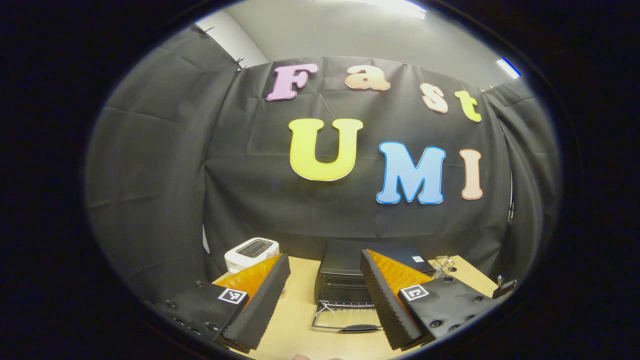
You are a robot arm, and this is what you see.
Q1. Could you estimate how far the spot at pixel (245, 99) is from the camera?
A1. 80.6 cm

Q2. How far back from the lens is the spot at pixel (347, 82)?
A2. 72.4 cm

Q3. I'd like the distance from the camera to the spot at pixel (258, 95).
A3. 79.8 cm

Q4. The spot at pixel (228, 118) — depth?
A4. 78.5 cm

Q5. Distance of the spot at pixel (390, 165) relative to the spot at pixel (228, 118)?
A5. 95.4 cm

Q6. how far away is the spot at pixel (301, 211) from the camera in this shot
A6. 73.6 cm

